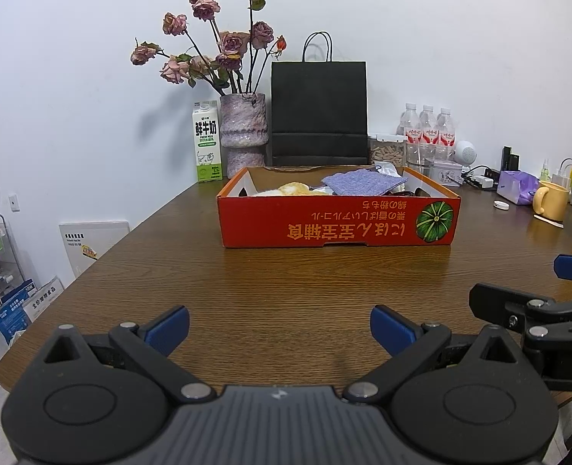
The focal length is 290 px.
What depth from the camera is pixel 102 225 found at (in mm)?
971

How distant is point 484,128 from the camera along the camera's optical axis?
75.4cm

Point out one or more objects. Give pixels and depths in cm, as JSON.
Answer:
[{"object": "red cardboard box", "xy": [338, 222], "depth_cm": 35.3}, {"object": "purple cloth", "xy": [363, 182], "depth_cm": 42.4}]

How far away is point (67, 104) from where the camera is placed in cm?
79.0

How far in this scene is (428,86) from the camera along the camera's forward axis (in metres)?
0.728

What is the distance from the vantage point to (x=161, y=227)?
45.9 cm

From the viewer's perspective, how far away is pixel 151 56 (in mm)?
584

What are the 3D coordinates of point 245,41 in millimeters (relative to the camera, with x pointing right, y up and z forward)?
(-93, 455, 565)

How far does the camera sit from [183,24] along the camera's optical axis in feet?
1.760

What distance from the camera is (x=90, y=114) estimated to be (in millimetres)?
812

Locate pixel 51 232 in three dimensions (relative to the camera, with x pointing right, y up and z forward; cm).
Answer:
(-110.6, 0.3, 101.2)

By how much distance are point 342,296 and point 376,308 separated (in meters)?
0.141

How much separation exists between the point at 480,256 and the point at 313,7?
804mm

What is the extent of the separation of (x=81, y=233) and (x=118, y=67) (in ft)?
2.273

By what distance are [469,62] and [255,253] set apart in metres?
0.929

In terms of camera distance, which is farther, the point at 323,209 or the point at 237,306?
the point at 323,209

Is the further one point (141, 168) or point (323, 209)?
point (141, 168)
